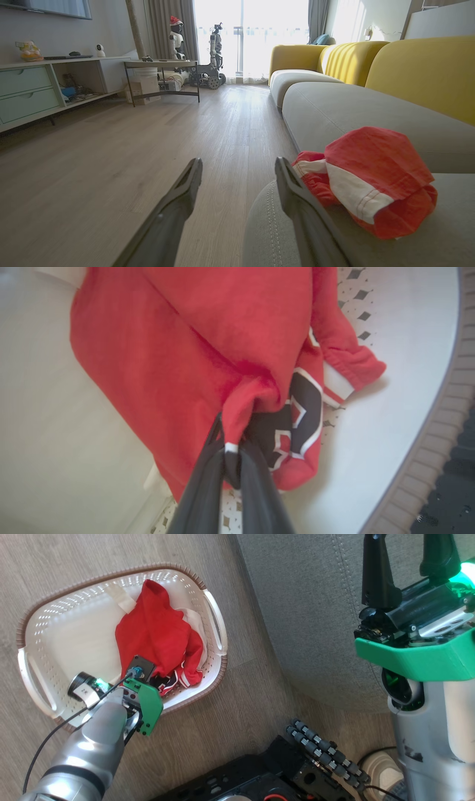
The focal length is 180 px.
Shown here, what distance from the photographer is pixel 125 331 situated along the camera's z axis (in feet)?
0.351

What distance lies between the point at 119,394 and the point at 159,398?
28 mm

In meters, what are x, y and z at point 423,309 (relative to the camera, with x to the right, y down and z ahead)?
(0.099, -0.046, 0.090)

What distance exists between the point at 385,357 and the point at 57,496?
24.4cm

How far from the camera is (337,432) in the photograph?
0.107m

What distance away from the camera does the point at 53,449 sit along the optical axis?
12.5cm

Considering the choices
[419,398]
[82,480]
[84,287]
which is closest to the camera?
[419,398]

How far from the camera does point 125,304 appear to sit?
0.342 ft

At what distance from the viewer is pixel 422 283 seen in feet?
0.284

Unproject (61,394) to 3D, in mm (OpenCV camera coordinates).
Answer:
(-125, 0, 125)

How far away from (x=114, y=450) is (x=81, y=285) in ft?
0.388

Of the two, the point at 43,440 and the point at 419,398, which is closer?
the point at 419,398

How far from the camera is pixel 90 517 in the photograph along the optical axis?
136mm

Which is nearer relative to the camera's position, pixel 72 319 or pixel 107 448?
pixel 72 319

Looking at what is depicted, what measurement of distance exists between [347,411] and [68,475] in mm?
200

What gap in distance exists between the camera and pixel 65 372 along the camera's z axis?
125mm

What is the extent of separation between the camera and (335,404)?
10.8 cm

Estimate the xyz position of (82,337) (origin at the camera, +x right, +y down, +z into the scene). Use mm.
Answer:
(-97, -37, 112)

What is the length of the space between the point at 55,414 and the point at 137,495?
0.087 metres

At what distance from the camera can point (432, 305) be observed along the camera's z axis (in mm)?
87

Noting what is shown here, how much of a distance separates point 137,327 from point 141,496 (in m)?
0.135

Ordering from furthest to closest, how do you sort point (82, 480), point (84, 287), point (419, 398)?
point (82, 480)
point (84, 287)
point (419, 398)

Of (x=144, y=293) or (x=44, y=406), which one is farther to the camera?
(x=44, y=406)
